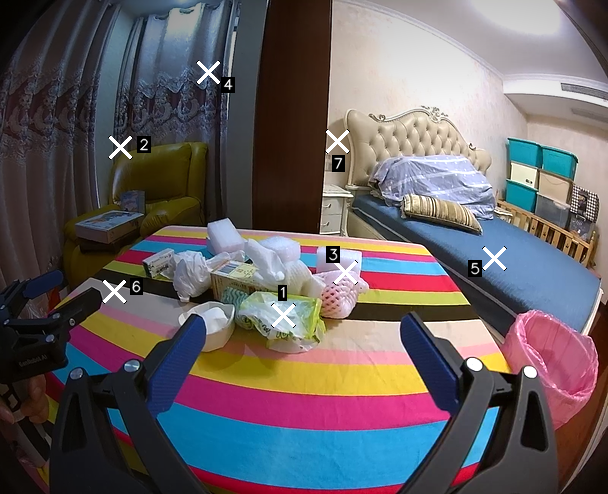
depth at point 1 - 0.256 metres
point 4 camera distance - 1.378 metres
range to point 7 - 1.945 metres
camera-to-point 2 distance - 1.447 metres
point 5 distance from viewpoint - 0.866 metres
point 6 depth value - 0.345 metres
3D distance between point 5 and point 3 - 1.010 metres
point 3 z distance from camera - 0.351 metres
